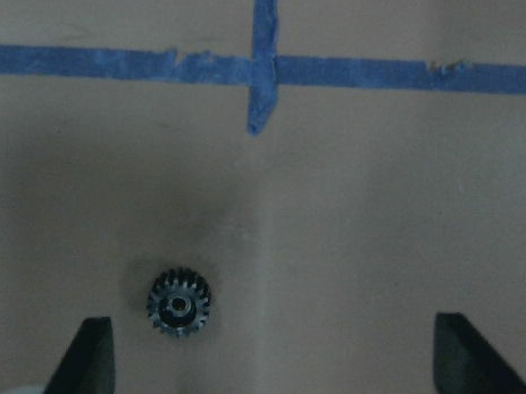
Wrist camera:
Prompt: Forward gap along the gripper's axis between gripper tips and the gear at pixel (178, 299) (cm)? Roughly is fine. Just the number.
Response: 2

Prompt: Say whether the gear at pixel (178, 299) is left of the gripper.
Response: Yes.

